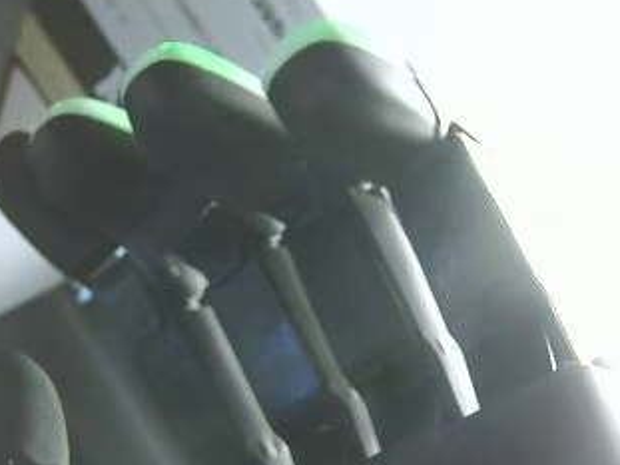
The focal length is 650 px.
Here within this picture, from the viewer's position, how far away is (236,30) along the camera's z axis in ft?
0.79

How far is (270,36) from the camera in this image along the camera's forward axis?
0.754ft

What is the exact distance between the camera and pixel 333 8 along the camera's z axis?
0.710 feet

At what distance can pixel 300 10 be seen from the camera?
0.718ft
